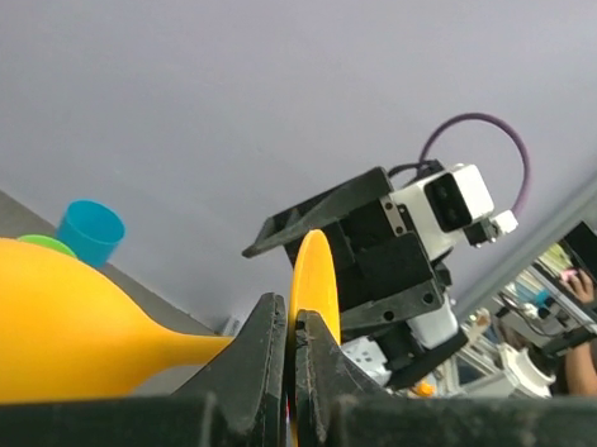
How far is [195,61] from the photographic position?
825 millimetres

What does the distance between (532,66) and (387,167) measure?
245 mm

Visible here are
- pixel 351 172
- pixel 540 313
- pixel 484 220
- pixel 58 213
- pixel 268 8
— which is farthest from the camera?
pixel 540 313

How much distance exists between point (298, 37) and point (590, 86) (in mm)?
410

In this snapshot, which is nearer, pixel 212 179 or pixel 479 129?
pixel 479 129

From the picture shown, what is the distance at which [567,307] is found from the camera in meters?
0.996

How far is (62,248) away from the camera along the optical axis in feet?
2.202

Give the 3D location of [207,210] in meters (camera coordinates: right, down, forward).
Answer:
(-0.153, -0.021, 0.926)

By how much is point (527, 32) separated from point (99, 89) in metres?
0.634

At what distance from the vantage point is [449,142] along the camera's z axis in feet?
2.674

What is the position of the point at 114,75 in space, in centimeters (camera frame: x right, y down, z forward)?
(-28.2, -22.8, 85.4)

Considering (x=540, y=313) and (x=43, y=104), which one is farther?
(x=540, y=313)

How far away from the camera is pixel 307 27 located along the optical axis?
0.780m

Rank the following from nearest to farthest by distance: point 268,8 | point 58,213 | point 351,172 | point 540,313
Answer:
point 268,8, point 351,172, point 58,213, point 540,313

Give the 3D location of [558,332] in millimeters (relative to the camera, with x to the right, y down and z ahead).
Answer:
(503, 211, 1040)

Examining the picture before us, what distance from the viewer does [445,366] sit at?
1342mm

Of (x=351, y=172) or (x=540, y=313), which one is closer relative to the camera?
(x=351, y=172)

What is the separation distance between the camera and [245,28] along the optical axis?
0.795 m

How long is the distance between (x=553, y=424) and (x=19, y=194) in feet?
3.409

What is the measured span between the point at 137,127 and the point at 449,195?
2.044 ft

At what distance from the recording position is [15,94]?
0.893 m

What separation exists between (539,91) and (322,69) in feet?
1.006

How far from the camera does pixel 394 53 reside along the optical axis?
30.56 inches
